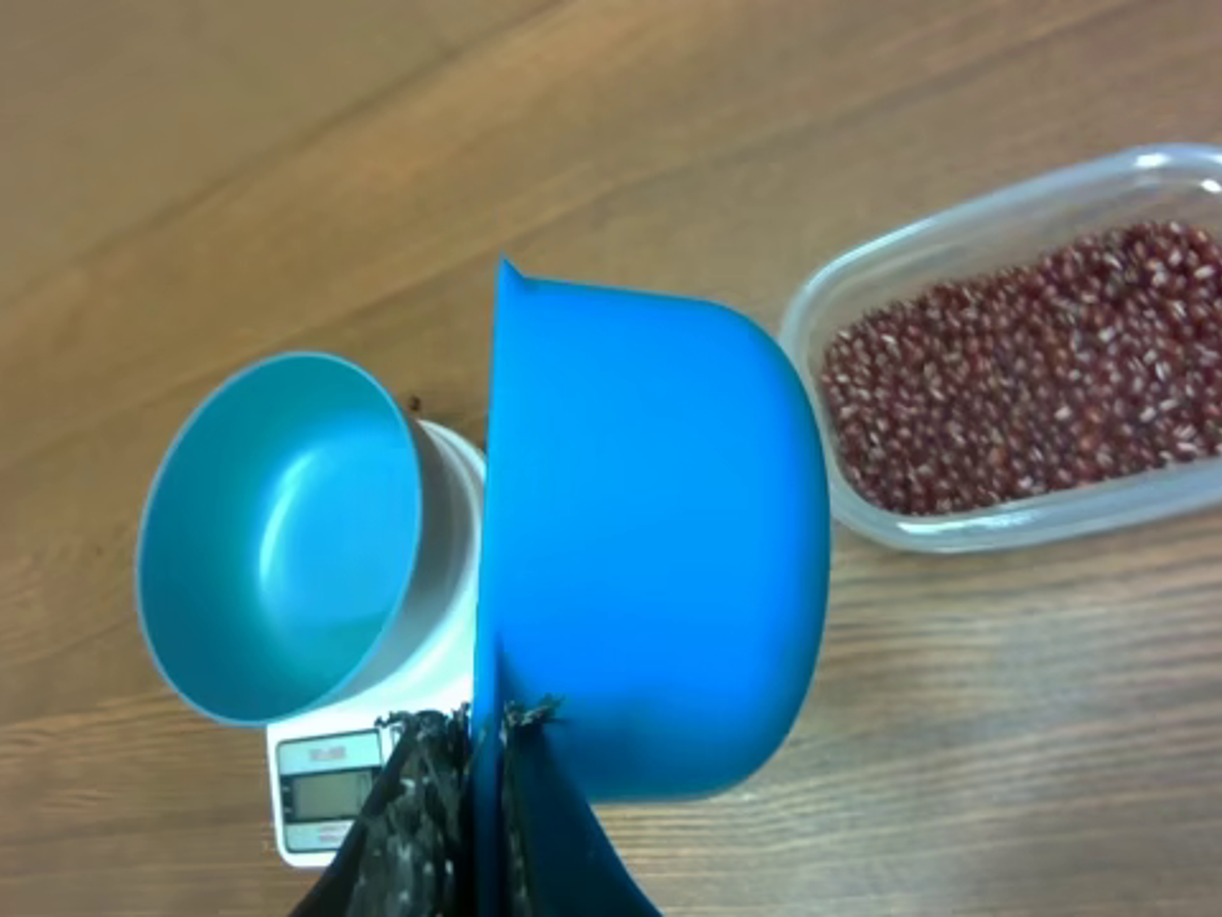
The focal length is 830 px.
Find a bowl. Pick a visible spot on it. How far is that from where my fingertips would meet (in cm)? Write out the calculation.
Where the fingertips would meet: at (495, 758), depth ≈ 9.5 cm
Bowl: at (1202, 187), depth ≈ 26.4 cm
Ahead = object depth - fingertip depth = 26.4 - 9.5 = 16.9 cm
Right of the fingertips ≈ 22.8 cm
Down from the fingertips ≈ -12.1 cm
Straight-line distance = √(ahead² + right² + down²) = √(16.9² + 22.8² + (-12.1)²) = 30.9 cm
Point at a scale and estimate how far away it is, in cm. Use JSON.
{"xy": [332, 747], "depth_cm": 41.4}
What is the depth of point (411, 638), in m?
0.35
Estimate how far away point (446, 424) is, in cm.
46.2
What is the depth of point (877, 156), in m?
0.39
